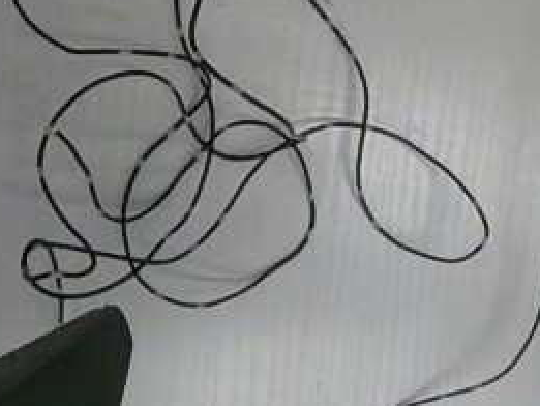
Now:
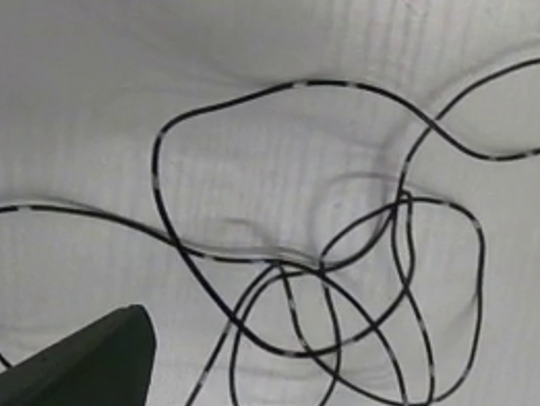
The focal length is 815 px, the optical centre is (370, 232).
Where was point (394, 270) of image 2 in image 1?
out of view
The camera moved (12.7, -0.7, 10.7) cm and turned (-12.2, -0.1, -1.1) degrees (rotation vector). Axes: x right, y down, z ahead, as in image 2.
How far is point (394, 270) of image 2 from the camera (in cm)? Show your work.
Match in image 1: out of view, so can't triangulate
Estimated depth ≈ 23.3 cm
